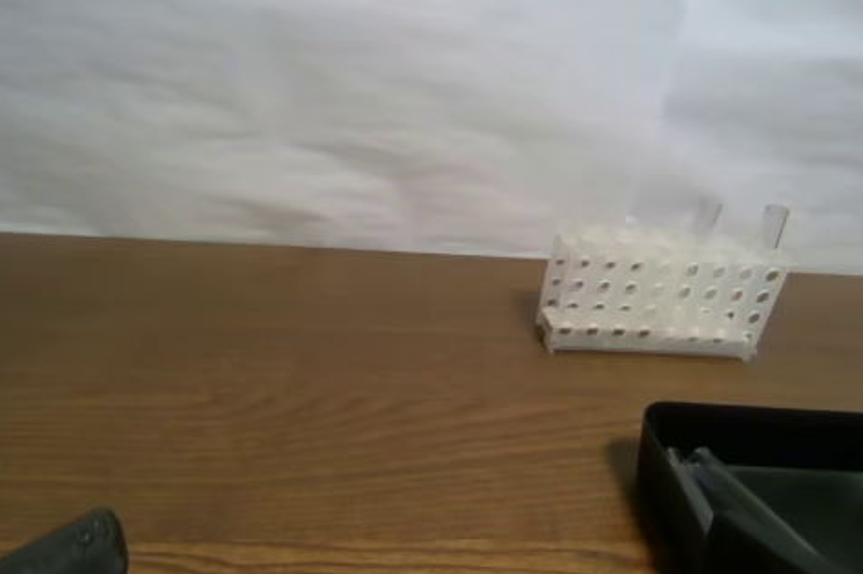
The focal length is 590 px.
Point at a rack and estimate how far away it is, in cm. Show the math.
Position in the image: (663, 290)
Edges: (540, 293), (779, 293)
Apparent span = 779 − 540 = 239 px
Actual span ≈ 18.8 cm
Distance = focal length × actual span / apparent span = 590 × 18.8 / 239 = 46.4 cm
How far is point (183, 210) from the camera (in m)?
0.608
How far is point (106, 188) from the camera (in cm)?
59.4
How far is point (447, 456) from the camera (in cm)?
36.9
